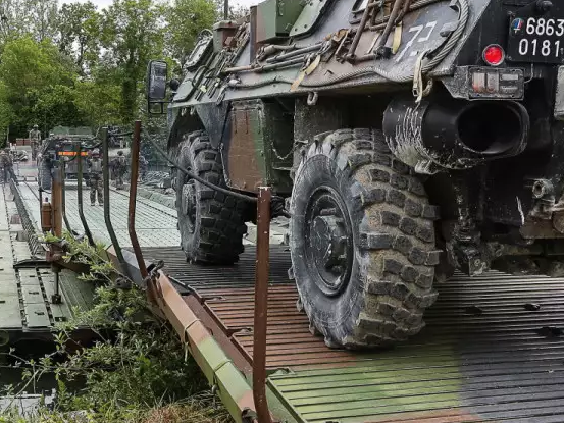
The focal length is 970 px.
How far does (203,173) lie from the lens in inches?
329

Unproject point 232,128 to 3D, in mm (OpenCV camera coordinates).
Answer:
(-397, -663, 7747)

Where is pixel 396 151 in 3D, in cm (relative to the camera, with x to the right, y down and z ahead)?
(57, -30, 478)

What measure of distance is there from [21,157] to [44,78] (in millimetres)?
19934

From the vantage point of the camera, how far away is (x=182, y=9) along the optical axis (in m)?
35.0

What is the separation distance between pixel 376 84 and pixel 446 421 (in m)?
1.70

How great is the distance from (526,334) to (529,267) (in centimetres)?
68

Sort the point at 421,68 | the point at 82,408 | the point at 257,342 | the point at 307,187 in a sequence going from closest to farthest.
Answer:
the point at 257,342 → the point at 421,68 → the point at 307,187 → the point at 82,408

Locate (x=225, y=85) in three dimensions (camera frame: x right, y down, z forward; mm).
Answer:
(-452, -1024, 7818)

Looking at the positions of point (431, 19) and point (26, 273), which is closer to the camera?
point (431, 19)

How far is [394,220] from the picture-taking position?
4786 mm

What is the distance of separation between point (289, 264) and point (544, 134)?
419cm

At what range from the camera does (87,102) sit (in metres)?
36.9

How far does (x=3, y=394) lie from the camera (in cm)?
1047

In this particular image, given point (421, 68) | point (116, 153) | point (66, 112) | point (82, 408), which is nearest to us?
point (421, 68)

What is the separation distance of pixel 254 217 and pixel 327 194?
307cm

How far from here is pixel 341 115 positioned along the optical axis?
598 centimetres

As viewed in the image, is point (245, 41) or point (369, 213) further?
point (245, 41)

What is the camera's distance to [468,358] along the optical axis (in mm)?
5152

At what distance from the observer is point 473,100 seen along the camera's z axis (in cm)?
416

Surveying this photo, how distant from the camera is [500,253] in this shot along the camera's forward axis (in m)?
4.98

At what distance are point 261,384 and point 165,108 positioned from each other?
27.2ft

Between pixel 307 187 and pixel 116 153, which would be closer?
pixel 307 187
